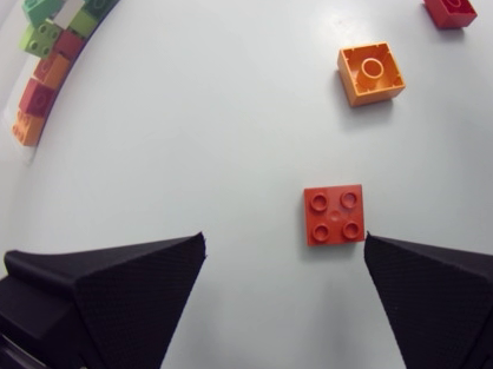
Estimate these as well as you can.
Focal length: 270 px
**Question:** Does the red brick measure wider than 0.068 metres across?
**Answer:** No

